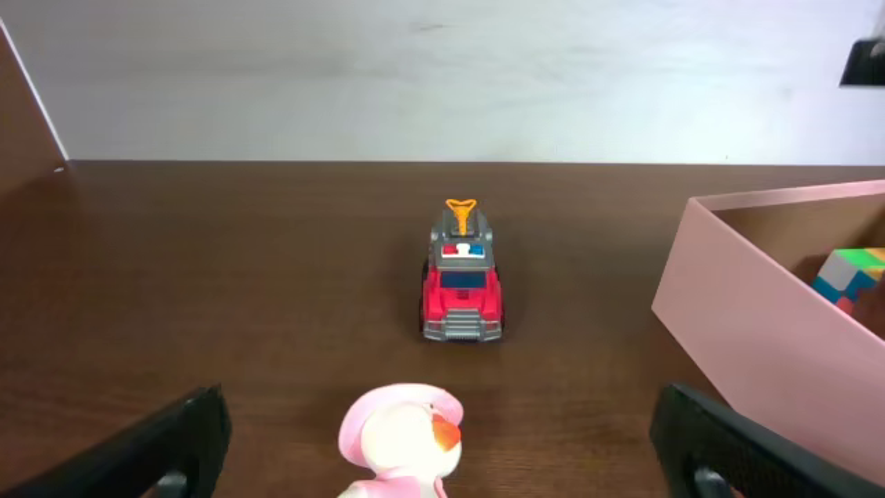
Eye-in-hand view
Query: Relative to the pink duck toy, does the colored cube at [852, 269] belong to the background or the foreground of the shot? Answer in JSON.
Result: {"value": "the background"}
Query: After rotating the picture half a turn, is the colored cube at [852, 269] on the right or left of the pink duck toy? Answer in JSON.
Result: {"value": "left"}
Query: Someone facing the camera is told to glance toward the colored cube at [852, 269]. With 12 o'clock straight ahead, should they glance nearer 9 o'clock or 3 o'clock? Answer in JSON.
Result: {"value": "9 o'clock"}
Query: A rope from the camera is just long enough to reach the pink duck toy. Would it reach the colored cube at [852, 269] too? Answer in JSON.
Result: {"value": "no"}
